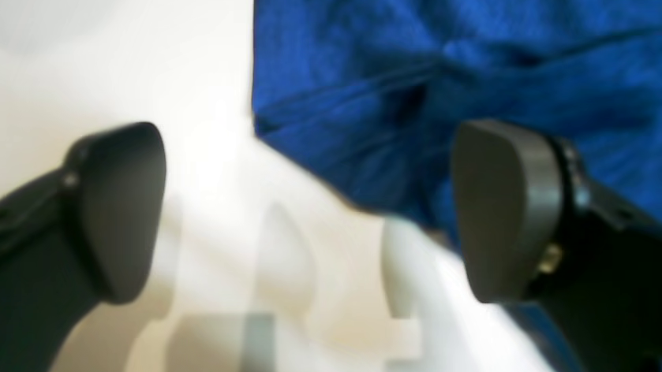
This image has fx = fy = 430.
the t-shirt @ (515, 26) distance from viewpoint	6.4 inches
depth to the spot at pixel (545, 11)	6.4 inches
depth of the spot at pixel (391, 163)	6.2 inches
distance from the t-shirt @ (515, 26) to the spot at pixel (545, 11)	0.5 inches
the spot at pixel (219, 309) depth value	6.1 inches
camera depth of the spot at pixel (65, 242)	2.9 inches
